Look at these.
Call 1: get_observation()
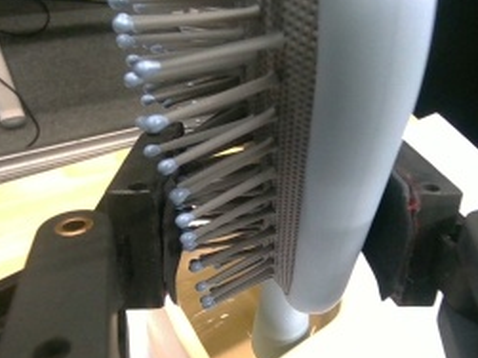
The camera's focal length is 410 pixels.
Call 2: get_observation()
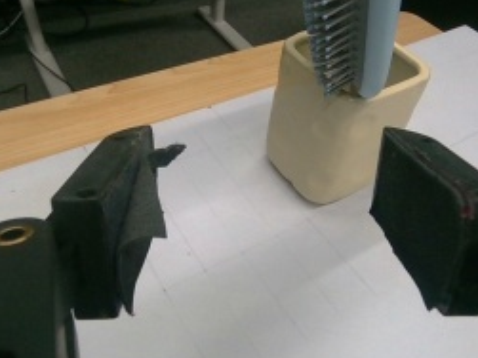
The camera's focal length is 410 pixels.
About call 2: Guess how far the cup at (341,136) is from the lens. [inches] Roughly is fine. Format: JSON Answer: {"answer_in": 10}
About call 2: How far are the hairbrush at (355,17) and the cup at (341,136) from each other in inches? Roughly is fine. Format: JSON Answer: {"answer_in": 3}
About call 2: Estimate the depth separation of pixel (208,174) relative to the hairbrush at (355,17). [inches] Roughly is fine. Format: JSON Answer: {"answer_in": 6}
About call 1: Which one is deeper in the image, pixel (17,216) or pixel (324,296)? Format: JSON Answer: {"answer": "pixel (17,216)"}
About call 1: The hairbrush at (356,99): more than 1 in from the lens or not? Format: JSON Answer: {"answer": true}
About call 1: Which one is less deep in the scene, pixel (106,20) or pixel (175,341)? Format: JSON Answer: {"answer": "pixel (175,341)"}
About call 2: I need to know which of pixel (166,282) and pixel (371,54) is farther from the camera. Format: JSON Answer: {"answer": "pixel (166,282)"}
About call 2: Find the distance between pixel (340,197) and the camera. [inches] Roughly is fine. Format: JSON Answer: {"answer_in": 13}
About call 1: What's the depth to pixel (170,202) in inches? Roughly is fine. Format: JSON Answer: {"answer_in": 3}
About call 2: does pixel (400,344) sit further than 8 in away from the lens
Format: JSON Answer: {"answer": true}
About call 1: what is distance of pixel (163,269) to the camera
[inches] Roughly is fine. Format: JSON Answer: {"answer_in": 3}
